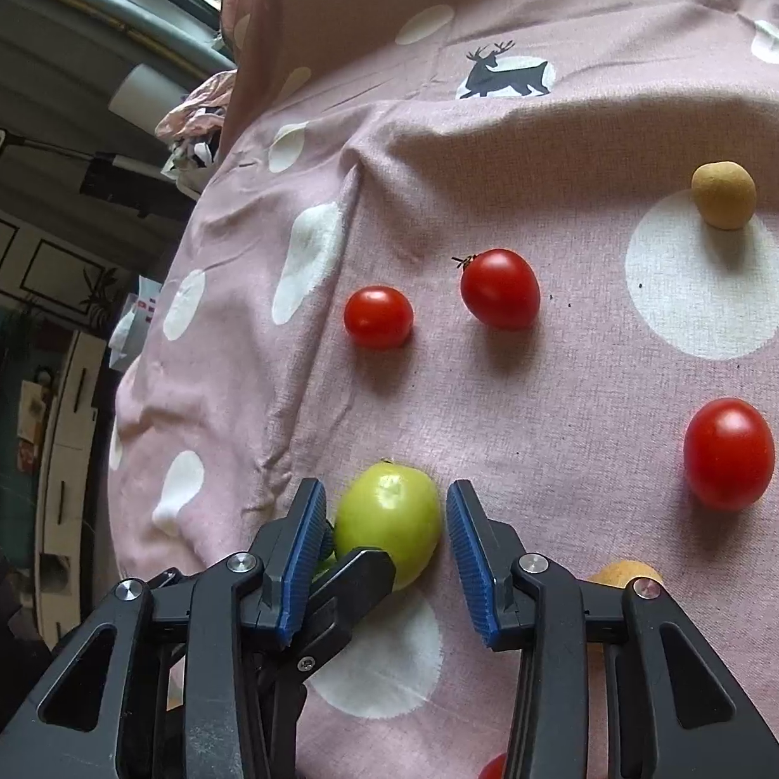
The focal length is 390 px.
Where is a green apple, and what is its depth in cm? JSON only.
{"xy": [389, 508], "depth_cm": 11.5}
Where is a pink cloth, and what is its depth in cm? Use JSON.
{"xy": [361, 170], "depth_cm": 17.5}
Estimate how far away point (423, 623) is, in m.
0.124
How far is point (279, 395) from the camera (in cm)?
15.7
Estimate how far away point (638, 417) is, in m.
0.104
